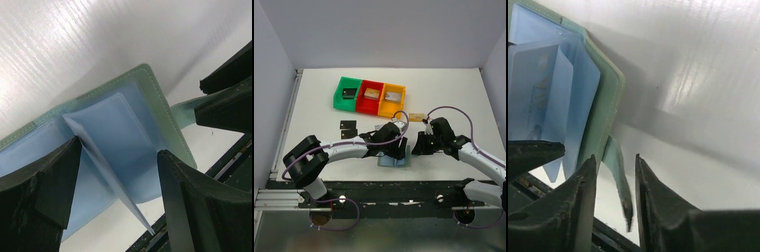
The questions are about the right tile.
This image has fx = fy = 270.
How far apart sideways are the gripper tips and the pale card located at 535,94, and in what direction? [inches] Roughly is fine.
2 left

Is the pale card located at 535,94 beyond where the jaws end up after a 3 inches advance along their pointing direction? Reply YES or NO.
NO

